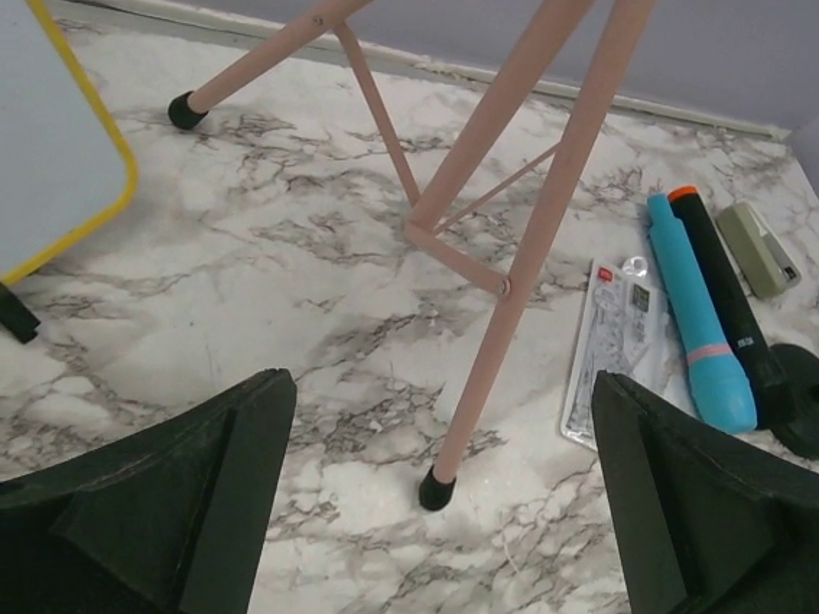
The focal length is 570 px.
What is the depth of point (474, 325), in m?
0.418
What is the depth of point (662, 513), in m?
0.098
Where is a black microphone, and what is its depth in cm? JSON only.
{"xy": [774, 400], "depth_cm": 46.7}
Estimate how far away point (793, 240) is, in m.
0.666
